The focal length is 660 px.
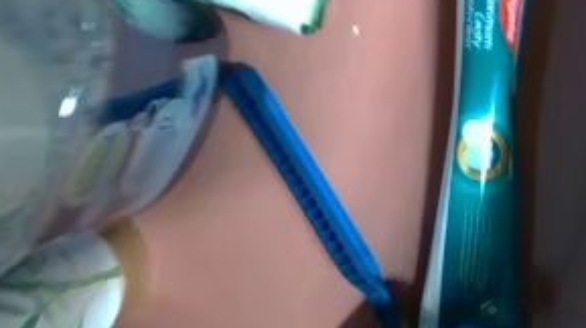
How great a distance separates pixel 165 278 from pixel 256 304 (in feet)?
0.122

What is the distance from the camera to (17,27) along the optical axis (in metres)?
0.137

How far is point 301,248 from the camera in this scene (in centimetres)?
24.2

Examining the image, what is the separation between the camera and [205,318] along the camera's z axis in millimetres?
252

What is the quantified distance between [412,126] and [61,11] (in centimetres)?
12.9

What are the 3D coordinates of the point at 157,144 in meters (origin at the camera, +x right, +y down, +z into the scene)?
(-0.040, -0.006, 0.189)

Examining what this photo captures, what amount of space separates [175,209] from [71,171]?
10.3 centimetres

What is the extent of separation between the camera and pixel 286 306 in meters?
0.246

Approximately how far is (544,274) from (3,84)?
180 millimetres

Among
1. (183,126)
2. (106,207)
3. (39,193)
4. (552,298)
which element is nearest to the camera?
(39,193)

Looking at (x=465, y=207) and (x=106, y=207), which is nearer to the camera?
(x=106, y=207)

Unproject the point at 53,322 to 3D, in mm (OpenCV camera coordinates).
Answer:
(-66, 44, 179)

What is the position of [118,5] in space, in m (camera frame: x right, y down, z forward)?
(-0.040, -0.037, 0.148)

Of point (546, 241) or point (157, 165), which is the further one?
point (546, 241)

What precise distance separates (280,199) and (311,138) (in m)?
0.025

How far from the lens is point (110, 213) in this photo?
0.194 m

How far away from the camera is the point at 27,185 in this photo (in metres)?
0.137

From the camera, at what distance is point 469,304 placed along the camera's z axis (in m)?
0.218

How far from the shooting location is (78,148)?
0.477 feet

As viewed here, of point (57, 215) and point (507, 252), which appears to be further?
point (507, 252)

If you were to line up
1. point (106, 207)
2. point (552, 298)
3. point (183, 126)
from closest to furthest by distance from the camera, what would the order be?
point (106, 207) → point (183, 126) → point (552, 298)

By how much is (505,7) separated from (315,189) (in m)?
0.086

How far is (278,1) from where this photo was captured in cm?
20.5
